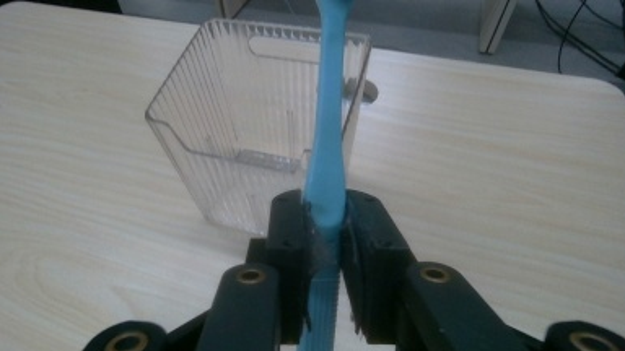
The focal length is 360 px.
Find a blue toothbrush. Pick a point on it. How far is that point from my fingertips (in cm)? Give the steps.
Where the fingertips would meet: pixel (318, 215), depth: about 11.2 cm
Blue toothbrush: pixel (327, 171), depth: about 9.3 cm
Forward = object depth - fingertip depth = 9.3 - 11.2 = -1.9 cm
Right of the fingertips: about 0.1 cm
Down from the fingertips: about -1.3 cm
Distance = sqrt(forward^2 + right^2 + down^2) = sqrt((-1.9)^2 + 0.1^2 + (-1.3)^2) = 2.3 cm
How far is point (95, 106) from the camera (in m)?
0.365
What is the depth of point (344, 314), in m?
0.232
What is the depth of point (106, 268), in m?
0.258
